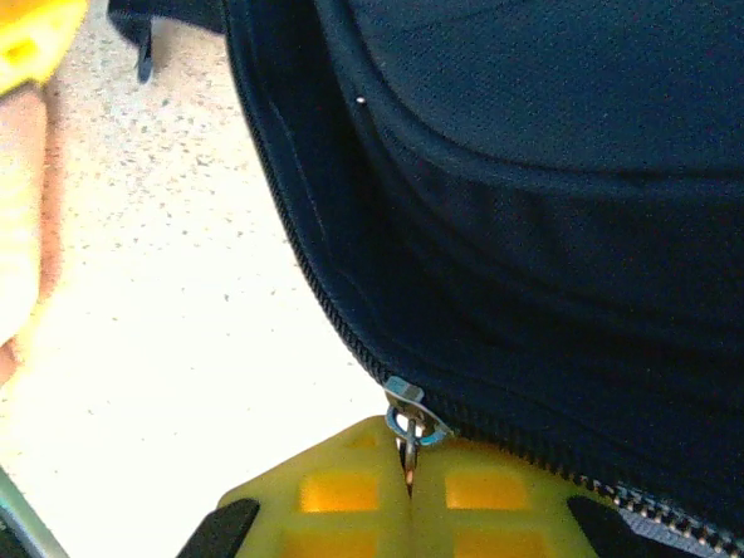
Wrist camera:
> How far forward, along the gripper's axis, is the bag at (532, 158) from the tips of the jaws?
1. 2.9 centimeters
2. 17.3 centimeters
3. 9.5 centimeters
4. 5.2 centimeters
4
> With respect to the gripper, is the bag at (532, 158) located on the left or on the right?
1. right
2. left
1
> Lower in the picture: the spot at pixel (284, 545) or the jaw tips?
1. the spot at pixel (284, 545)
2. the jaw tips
1
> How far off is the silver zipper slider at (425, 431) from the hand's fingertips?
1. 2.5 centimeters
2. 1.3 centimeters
2
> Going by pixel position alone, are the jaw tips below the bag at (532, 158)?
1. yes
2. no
1
